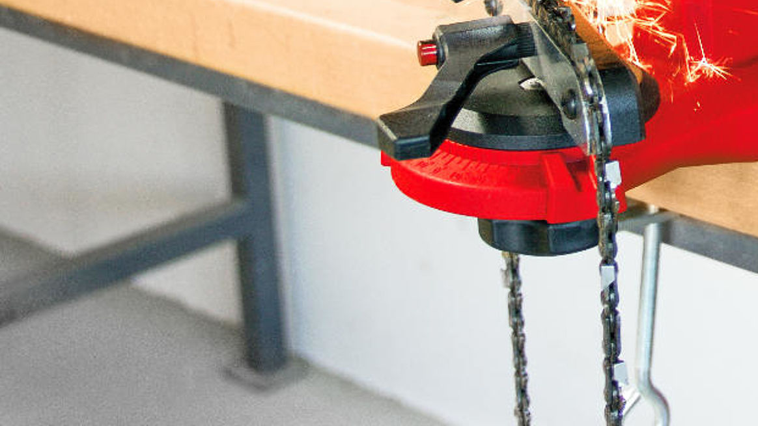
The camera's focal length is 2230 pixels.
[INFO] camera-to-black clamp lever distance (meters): 0.723
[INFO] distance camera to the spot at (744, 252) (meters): 0.794
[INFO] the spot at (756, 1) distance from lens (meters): 0.776
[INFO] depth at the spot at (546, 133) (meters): 0.710
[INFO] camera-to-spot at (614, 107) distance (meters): 0.684
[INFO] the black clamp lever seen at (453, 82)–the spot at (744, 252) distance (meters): 0.137
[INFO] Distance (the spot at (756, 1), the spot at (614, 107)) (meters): 0.109
